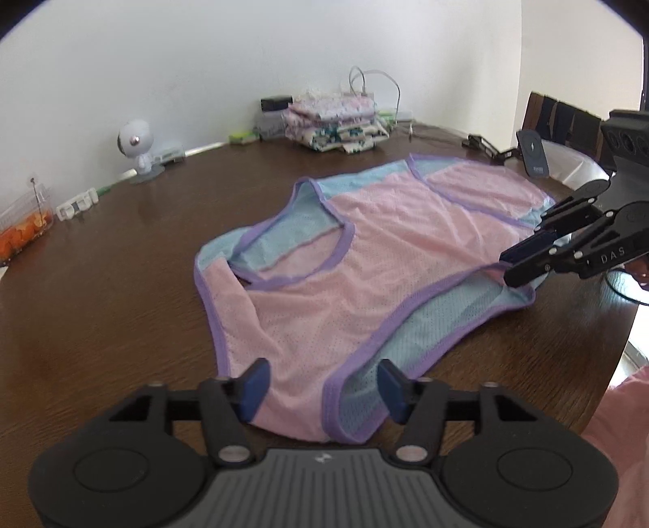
1. What's the distance to the point at column 86, row 267 from the camera position (centimeters)? Round it.
30 cm
2. Find the distance between the point at column 342, row 379 and the camera. I need it in centimeters. Round it.
17 cm
3. does the camera sit more than 95 cm from the point at column 87, row 161
no
4. What is the direct line distance between the point at column 354, row 55 and the point at column 321, row 394 (centimeters)? Round it.
83 cm
5. Camera-to-point at column 308, row 243 range (centimeters)? Round it.
29 cm
6. What's the z-distance of the point at column 354, row 55 from the camera (centimeters)? Round it.
62 cm
7. Find the distance between the point at column 321, row 394 and the camera. I need it in centimeters. Round it.
17 cm
